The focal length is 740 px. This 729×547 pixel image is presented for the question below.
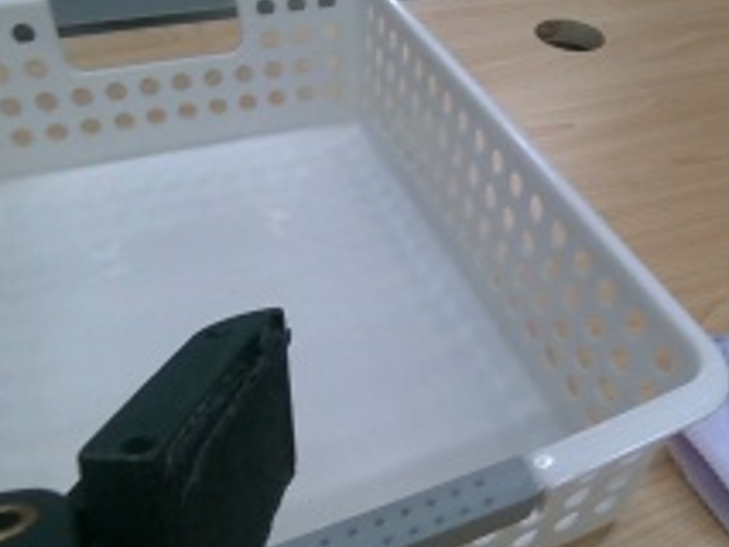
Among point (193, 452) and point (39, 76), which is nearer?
point (193, 452)

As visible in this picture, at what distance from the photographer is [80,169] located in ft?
1.247

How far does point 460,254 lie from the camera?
0.322m

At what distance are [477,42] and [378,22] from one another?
0.158 meters

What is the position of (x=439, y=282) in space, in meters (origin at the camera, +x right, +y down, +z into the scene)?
(0.034, 0.004, 0.323)

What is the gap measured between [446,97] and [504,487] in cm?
18.9

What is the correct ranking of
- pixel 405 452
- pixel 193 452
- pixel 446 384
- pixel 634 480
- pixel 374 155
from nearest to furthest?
pixel 193 452
pixel 634 480
pixel 405 452
pixel 446 384
pixel 374 155

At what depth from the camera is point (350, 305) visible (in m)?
0.313

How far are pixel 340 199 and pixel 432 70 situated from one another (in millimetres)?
83

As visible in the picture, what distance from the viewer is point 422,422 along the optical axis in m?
0.270

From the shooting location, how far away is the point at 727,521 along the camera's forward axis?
0.767ft

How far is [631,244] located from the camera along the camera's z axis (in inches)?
13.56

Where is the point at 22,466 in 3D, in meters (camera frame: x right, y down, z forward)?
(-0.113, 0.065, 0.259)

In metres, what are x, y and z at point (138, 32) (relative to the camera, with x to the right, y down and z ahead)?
(-0.139, -0.150, 0.492)

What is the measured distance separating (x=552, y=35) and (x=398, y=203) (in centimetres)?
22.6

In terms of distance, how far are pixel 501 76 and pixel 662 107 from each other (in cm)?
10.1

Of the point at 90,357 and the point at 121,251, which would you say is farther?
the point at 121,251

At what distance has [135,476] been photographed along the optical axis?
0.221 ft

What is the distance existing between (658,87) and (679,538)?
316 millimetres

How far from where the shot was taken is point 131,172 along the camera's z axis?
1.241ft

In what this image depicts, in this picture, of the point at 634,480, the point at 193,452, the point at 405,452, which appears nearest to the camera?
the point at 193,452

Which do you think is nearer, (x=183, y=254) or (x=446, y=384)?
(x=446, y=384)

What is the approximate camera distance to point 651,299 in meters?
0.204
